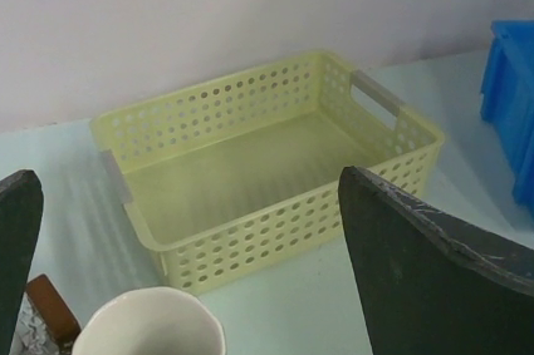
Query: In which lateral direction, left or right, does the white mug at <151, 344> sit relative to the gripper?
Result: left
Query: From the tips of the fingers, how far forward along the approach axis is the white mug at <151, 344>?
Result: 0.9 inches
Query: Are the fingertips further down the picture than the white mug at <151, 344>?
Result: no
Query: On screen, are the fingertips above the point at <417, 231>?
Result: yes
